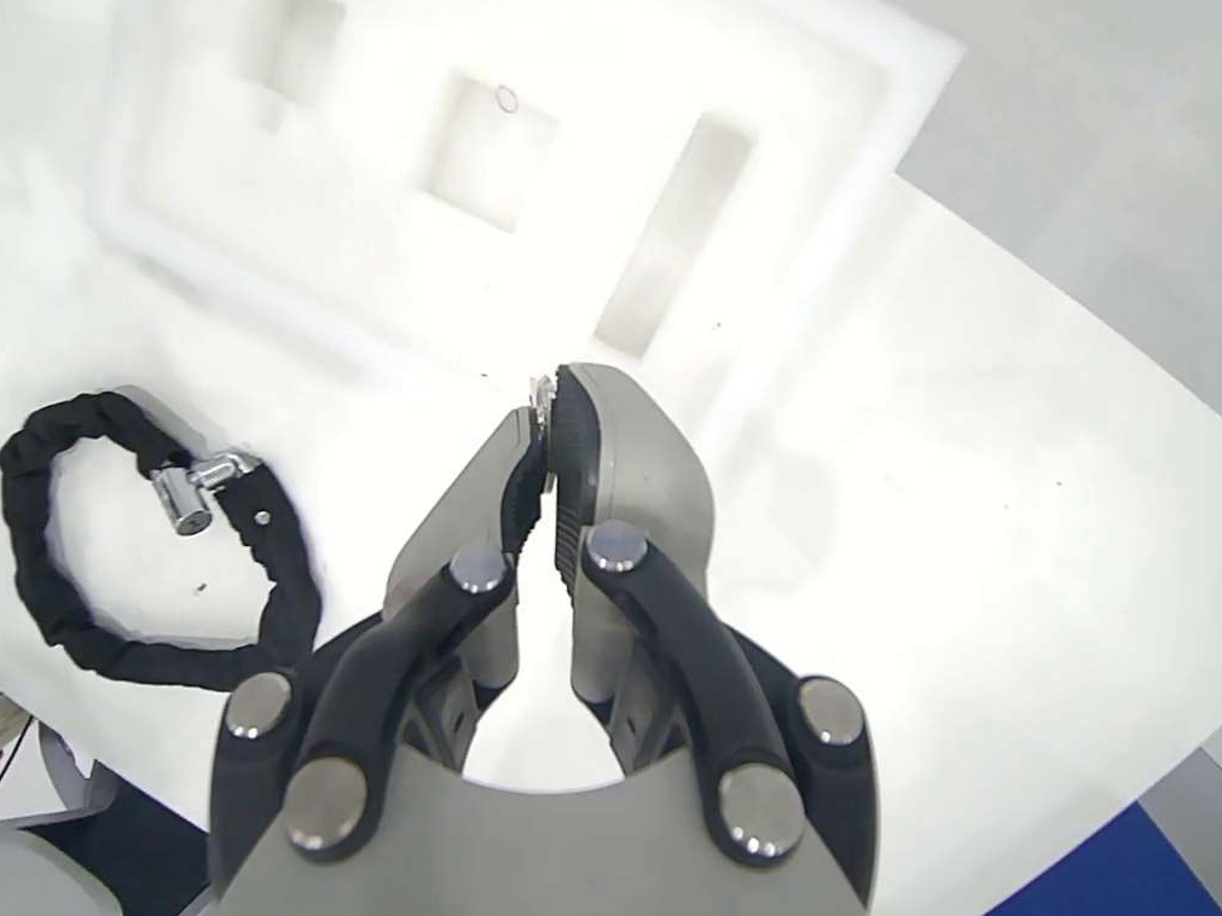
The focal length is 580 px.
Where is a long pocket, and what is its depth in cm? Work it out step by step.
Location: (677, 239)
Edges: (616, 348), (729, 126)
Size in the image = √((729 - 616)² + (348 - 126)²) = 249 px
Real size ≈ 9.6 cm
Depth = focal length × real size / size in the image = 580 × 9.6 / 249 = 22.4 cm
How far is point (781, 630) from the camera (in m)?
0.303
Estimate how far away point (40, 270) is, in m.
0.308
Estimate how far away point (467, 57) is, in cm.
22.0
